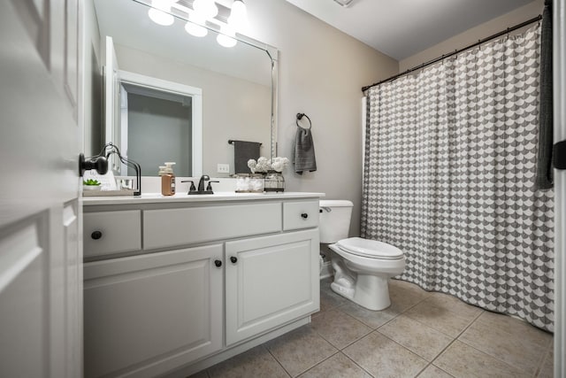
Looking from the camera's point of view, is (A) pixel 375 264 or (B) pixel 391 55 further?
(B) pixel 391 55

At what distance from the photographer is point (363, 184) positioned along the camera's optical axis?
244 cm

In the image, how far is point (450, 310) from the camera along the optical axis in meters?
1.63

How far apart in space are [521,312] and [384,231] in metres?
1.01

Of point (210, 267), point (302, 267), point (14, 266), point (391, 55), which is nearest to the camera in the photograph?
point (14, 266)

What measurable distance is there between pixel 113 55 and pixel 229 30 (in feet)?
2.54

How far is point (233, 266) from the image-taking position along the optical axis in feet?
3.57

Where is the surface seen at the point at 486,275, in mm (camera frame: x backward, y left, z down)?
(-1622, -1468, 624)

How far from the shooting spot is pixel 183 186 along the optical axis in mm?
1451

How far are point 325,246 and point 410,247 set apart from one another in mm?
749

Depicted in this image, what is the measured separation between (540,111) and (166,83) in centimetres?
226

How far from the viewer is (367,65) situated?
2451 mm

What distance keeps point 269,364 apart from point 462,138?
204cm

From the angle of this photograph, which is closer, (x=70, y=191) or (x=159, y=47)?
(x=70, y=191)

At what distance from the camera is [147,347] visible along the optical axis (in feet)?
2.96

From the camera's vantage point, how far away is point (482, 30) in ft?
6.91

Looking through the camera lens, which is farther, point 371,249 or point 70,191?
point 371,249

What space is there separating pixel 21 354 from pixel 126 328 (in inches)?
32.7

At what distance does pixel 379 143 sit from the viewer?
7.45 feet

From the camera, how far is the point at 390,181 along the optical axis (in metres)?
2.17

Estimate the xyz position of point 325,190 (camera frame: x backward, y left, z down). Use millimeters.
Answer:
(-2162, -403, 17)

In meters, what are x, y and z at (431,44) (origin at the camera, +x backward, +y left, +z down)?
(-2.41, -1.59, -1.54)

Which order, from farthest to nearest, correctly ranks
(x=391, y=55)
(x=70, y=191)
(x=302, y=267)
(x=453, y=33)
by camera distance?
1. (x=391, y=55)
2. (x=453, y=33)
3. (x=302, y=267)
4. (x=70, y=191)
